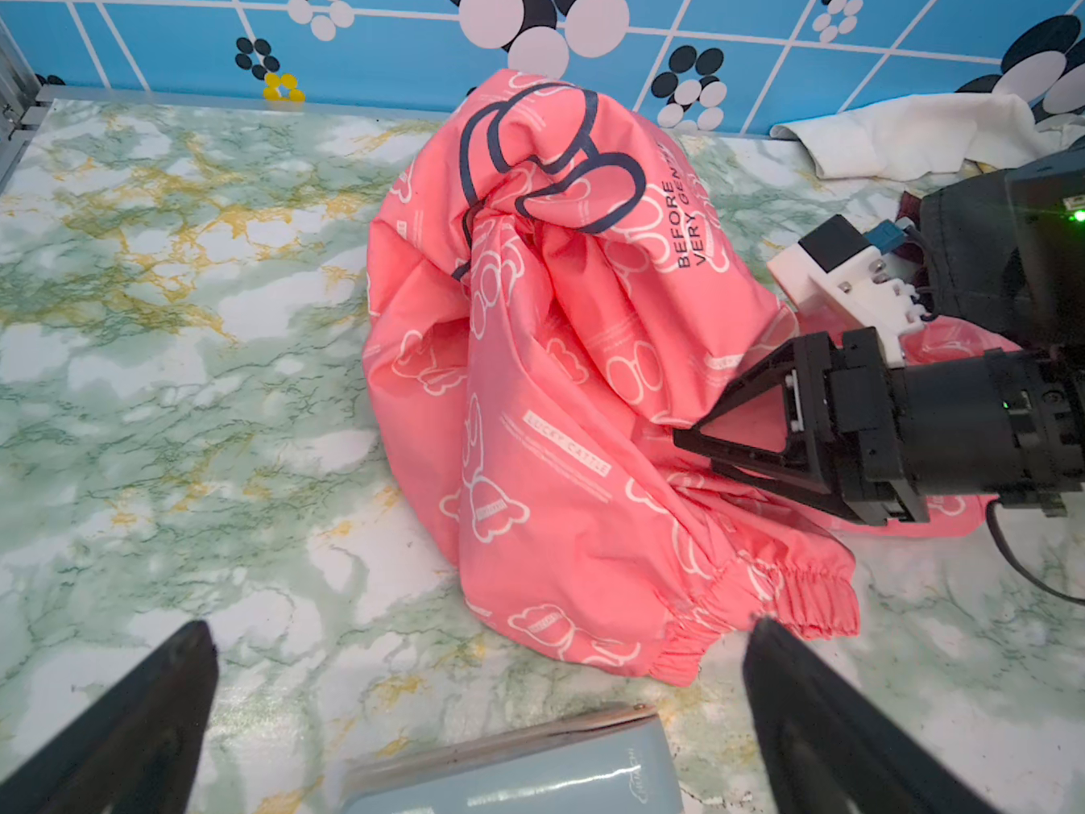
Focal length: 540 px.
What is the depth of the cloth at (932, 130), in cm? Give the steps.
Real size: about 7.2 cm
Edges: (928, 95), (937, 172)
Apparent size = sqrt((937 - 928)^2 + (172 - 95)^2) = 78 px
Depth = focal length * real size / apparent size = 540 * 7.2 / 78 = 49.8 cm
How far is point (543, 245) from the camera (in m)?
0.26
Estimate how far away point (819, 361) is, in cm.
24.8
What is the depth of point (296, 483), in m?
0.32
